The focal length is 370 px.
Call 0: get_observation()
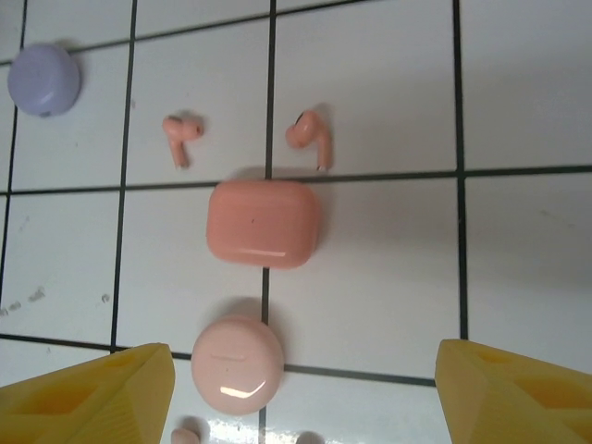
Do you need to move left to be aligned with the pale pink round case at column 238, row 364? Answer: yes
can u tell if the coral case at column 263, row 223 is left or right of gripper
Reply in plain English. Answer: From what I can see, left.
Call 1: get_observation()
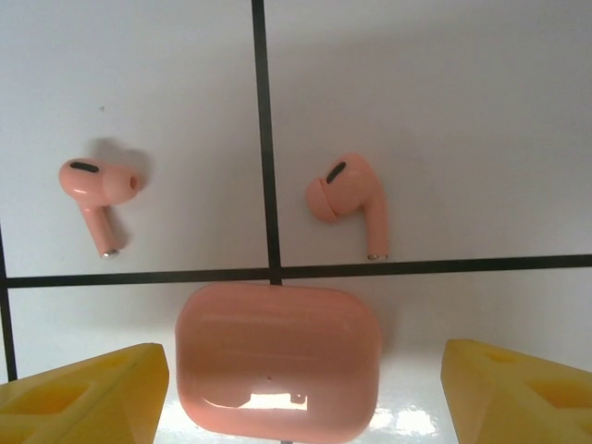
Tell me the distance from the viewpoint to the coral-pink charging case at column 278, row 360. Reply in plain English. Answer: Depth: 9.8 cm.
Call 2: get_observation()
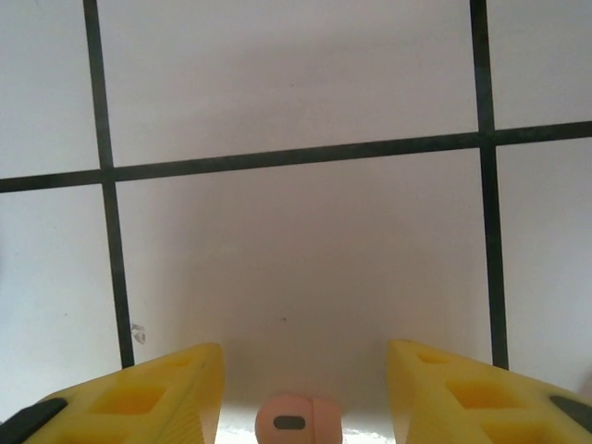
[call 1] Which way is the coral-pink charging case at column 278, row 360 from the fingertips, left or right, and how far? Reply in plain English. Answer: 0.7 cm left or so.
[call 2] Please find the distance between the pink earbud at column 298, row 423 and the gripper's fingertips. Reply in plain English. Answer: 1.4 cm, roughly.
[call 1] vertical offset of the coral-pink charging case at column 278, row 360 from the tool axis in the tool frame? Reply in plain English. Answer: A correction of 0.4 cm down.
